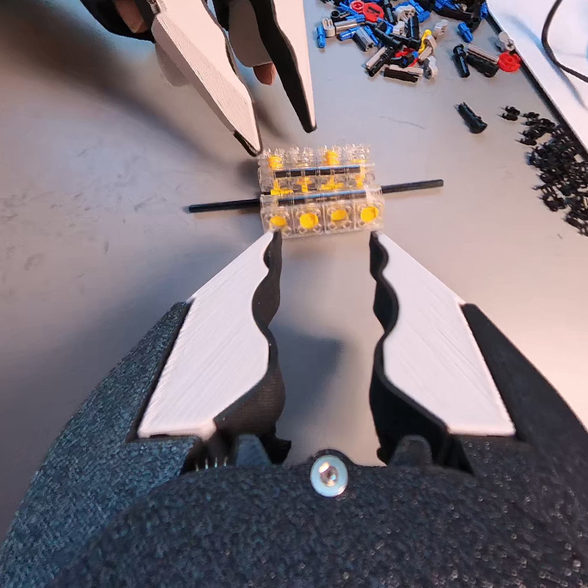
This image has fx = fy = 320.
(1) Tell me which of point x=334, y=307 and point x=130, y=164 sits nearer to the lens.
Solution: Point x=334, y=307
(2) Find the depth of point x=545, y=314. Report lengths in inches.
Solution: Approx. 6.4 inches
(3) Report the depth value at point x=294, y=38. Report lengths in inches.
Solution: Approx. 6.1 inches
(4) Tell me the distance between the camera and point x=253, y=179. Report lengths in inches.
Solution: Approx. 7.8 inches
(5) Tell me if point x=246, y=343 is nearer to the camera than 1.6 inches. Reply YES or NO.
Solution: NO
(6) I'd like the distance from the camera to point x=320, y=302. Report lengths in inches.
Solution: Approx. 7.0 inches
(7) Could you work out the distance between point x=545, y=314 and point x=130, y=164, in inches?
Solution: Approx. 10.2 inches
(8) Between point x=246, y=343 and point x=253, y=179, how far is it, in inches?
Solution: Approx. 5.6 inches
